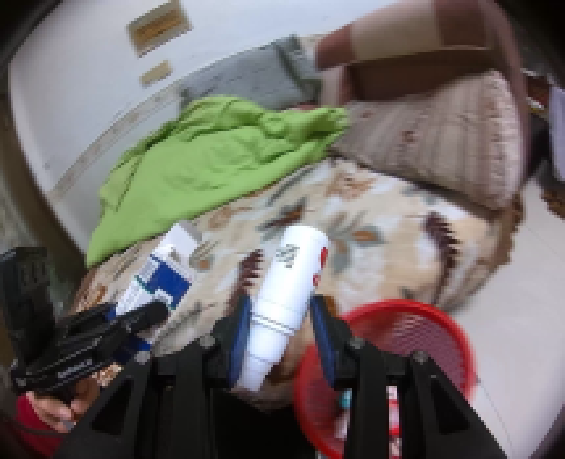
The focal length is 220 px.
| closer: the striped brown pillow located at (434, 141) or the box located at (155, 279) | the box |
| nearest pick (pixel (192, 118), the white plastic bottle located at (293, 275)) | the white plastic bottle located at (293, 275) |
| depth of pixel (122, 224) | 72.4 cm |
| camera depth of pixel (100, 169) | 88.8 cm |
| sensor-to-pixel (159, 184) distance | 74.8 cm |
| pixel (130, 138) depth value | 86.3 cm |
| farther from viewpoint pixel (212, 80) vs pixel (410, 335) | pixel (212, 80) |
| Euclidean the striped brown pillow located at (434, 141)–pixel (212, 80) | 90.9 cm |
